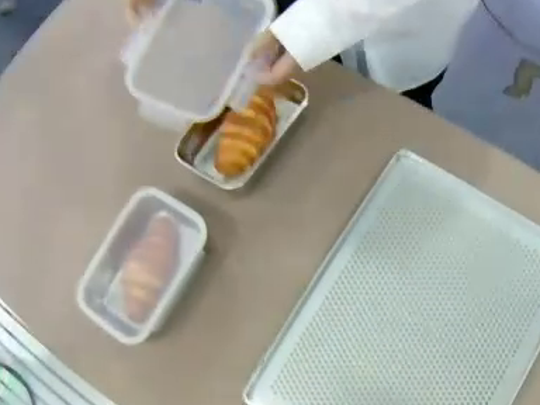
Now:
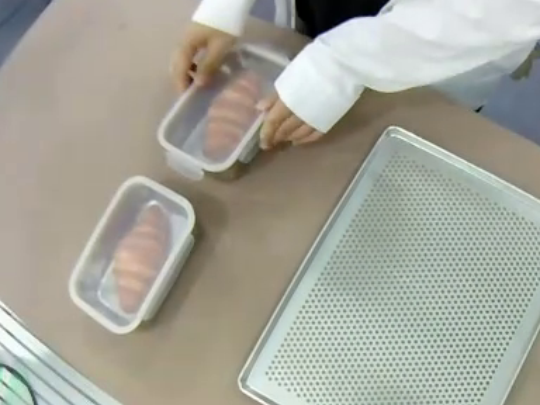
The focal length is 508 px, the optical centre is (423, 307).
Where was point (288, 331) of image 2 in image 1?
[295, 346]
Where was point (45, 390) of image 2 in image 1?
[45, 392]
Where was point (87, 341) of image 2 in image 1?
[93, 347]
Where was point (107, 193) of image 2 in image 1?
[116, 200]
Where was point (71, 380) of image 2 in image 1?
[71, 383]
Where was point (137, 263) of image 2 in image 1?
[145, 273]
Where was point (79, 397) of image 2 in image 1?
[79, 400]
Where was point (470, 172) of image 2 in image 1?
[476, 198]
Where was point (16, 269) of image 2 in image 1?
[21, 271]
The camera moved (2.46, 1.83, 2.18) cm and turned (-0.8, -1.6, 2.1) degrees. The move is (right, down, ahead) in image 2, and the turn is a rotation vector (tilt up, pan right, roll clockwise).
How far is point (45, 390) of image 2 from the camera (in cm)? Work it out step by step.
In image 1: (45, 392)
Lens distortion: too large to triangulate
Depth by eye ~ 72.0 cm
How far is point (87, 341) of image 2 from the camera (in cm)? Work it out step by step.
In image 1: (93, 347)
Lens distortion: too large to triangulate
Depth by eye ~ 61.0 cm
